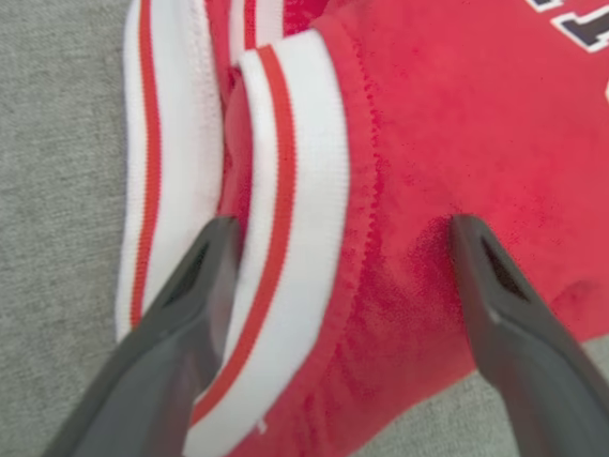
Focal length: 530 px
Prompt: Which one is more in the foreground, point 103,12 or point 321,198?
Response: point 321,198

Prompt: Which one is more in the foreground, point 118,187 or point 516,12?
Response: point 516,12

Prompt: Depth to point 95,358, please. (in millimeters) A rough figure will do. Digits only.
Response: 138

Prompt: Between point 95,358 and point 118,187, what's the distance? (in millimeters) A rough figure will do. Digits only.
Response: 42

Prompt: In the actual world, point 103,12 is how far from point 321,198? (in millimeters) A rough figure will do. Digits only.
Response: 91

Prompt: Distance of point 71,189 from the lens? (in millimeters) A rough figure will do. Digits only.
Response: 139

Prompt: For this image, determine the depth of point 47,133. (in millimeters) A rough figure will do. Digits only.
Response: 139

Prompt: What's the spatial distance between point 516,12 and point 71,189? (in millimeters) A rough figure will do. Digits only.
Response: 120

